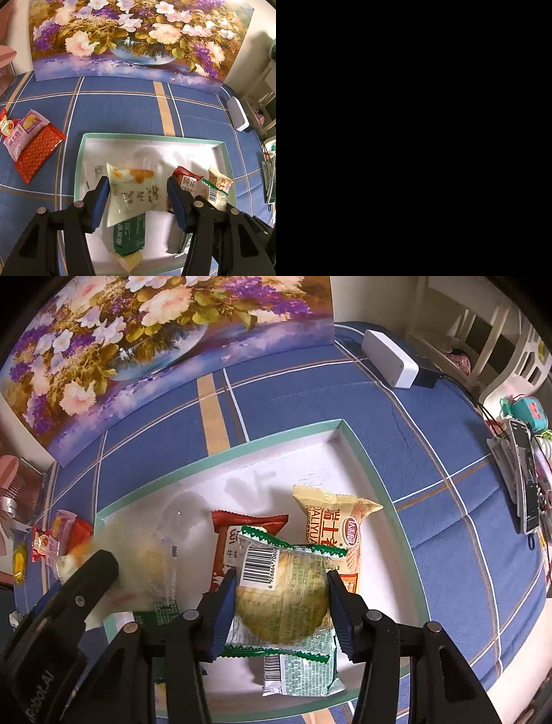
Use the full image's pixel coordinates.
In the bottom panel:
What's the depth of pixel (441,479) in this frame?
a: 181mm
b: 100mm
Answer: a
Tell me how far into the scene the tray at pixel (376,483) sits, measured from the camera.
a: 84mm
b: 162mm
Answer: b
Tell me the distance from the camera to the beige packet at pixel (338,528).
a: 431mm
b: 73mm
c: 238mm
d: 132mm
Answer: d
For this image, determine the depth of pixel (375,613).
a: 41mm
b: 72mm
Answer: b
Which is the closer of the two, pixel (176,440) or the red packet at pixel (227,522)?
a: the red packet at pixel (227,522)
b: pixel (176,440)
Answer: a
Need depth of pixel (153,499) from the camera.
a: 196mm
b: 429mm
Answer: a
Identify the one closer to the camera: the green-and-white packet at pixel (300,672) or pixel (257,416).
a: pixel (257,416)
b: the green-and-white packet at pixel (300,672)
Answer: b
